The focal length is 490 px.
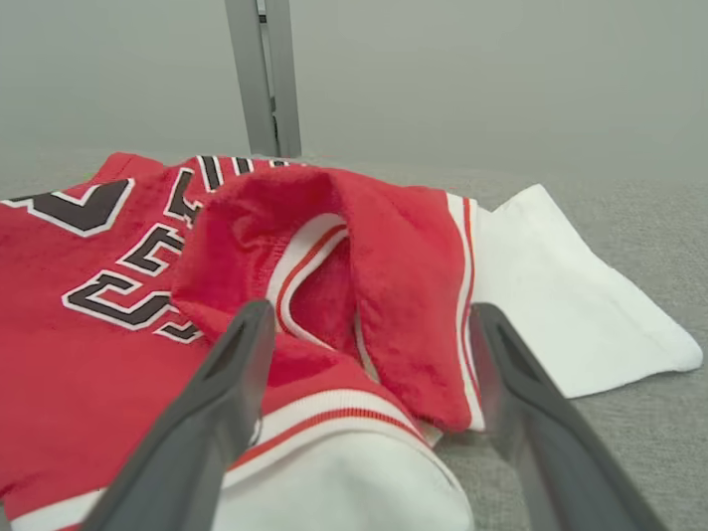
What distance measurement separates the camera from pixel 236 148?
715 mm

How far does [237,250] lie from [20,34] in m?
0.67

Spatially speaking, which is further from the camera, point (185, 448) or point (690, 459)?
point (690, 459)

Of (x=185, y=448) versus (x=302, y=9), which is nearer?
(x=185, y=448)

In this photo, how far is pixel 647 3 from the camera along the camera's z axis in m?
0.54

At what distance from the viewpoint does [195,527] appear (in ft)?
0.22

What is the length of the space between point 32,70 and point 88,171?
454 millimetres

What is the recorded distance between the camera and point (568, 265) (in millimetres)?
254

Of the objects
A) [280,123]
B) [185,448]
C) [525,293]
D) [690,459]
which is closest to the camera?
[185,448]

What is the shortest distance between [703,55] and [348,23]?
418mm

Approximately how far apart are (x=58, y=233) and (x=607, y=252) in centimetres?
29.1

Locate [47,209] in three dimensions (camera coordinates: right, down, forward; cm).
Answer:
(-14.7, -2.7, 23.4)

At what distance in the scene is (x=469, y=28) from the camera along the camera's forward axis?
1.905 ft

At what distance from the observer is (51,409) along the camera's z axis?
0.19 metres

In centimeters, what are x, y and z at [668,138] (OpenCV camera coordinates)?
(40.4, -16.3, 62.5)

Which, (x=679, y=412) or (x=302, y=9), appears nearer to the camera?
(x=679, y=412)

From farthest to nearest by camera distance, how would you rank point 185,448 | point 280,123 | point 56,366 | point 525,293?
point 280,123
point 525,293
point 56,366
point 185,448

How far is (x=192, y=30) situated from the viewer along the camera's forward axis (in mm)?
625

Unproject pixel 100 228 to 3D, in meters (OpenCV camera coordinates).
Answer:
(-0.123, -0.018, 0.238)

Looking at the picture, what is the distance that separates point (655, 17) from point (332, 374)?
60.8 cm

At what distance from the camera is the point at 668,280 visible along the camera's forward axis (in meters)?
0.26

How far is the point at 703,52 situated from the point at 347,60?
41.9cm

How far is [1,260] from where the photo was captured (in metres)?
0.23
